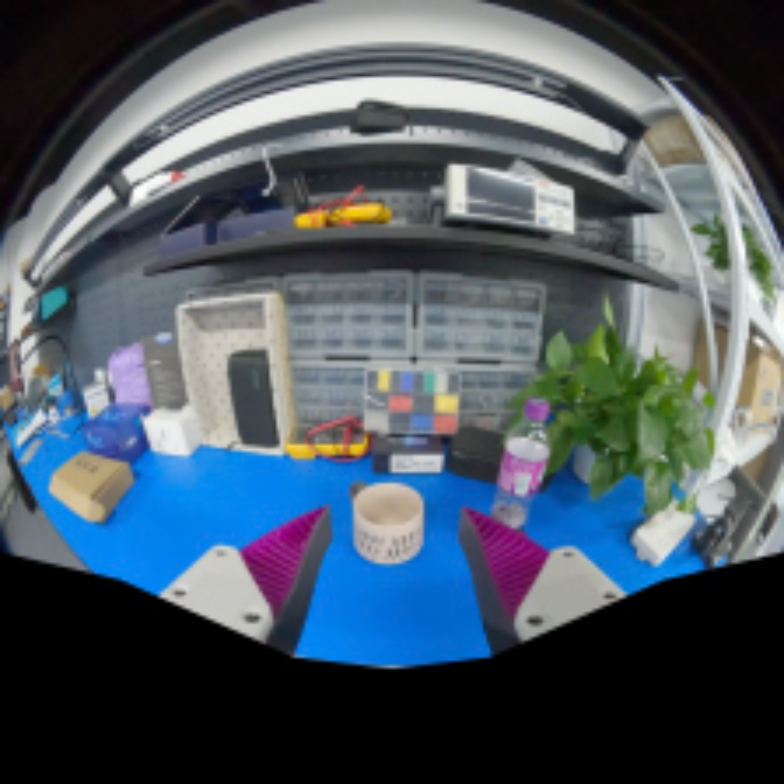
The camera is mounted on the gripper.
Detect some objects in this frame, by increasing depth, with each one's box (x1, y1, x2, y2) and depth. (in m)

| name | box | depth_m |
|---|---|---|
| plastic water bottle | [490, 399, 550, 528] | 0.332 |
| beige mug | [350, 483, 424, 564] | 0.448 |
| white box | [144, 406, 203, 455] | 0.576 |
| black power bank | [228, 350, 280, 448] | 0.584 |
| beige pegboard box | [175, 290, 294, 455] | 0.621 |

